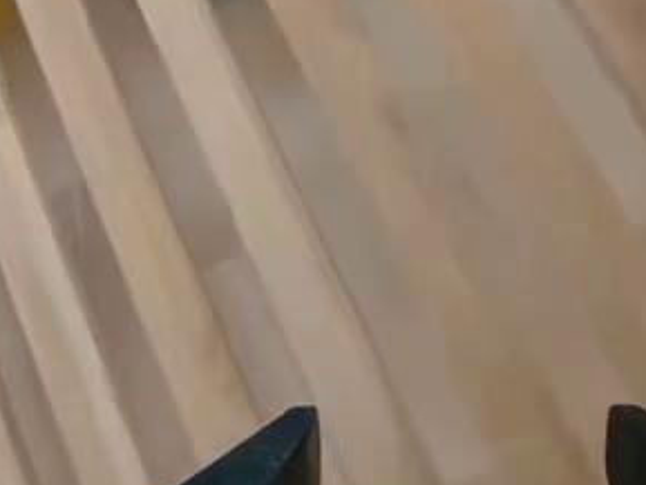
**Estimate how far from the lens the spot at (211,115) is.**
16.5 cm

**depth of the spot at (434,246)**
14.2 cm

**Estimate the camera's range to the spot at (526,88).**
14.3 cm

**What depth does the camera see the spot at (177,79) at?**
17.0 cm

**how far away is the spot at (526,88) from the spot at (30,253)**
11.5 cm

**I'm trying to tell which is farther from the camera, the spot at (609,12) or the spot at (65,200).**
the spot at (65,200)

